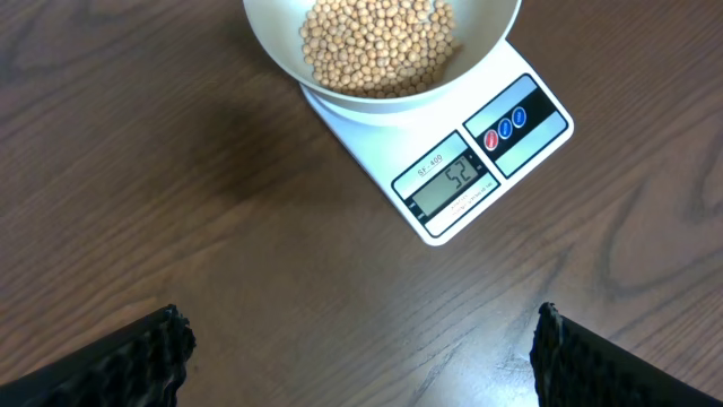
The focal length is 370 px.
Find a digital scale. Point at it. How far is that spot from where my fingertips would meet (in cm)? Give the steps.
Where the fingertips would meet: pixel (361, 333), depth ≈ 9.5 cm
Digital scale: pixel (445, 153), depth ≈ 28.6 cm
Ahead = object depth - fingertip depth = 28.6 - 9.5 = 19.1 cm
Right of the fingertips ≈ 6.4 cm
Down from the fingertips ≈ -7.3 cm
Distance = √(ahead² + right² + down²) = √(19.1² + 6.4² + (-7.3)²) = 21.4 cm
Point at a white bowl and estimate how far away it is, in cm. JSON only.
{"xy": [486, 33], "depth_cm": 23.5}
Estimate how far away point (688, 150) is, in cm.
30.3
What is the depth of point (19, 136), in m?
0.320
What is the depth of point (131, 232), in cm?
30.5
